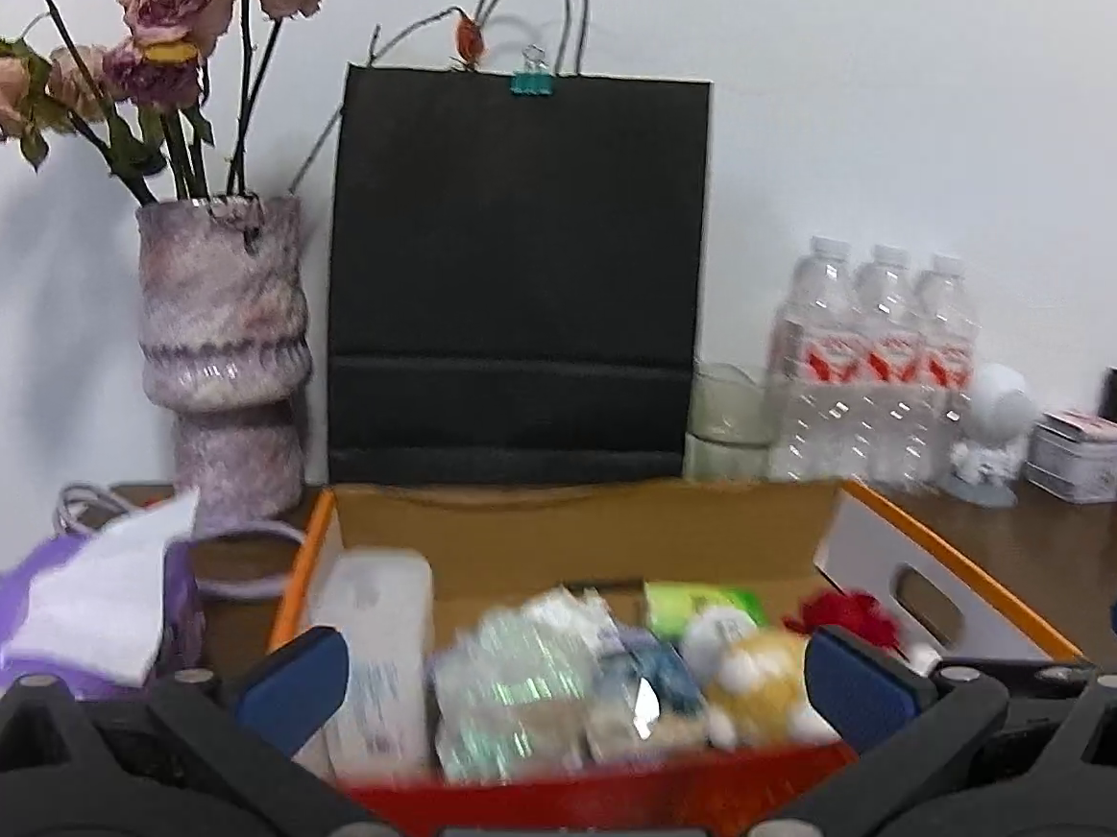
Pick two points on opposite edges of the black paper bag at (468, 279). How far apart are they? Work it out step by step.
Actual size ≈ 24.3 cm
Endpoints: (331, 273), (697, 290)
Size in pixels = √((697 − 331)² + (290 − 273)²) = 366 px
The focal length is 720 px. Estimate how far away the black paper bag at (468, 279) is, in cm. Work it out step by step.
Distance = focal length × actual size ÷ size in pixels = 720 × 24.3 ÷ 366 = 47.8 cm
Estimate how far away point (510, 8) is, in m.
0.491
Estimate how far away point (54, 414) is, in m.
0.547
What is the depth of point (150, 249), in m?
0.413
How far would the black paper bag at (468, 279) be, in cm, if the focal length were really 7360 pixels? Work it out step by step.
Distance = focal length × actual size ÷ size in pixels = 7360 × 24.3 ÷ 366 = 488.7 cm
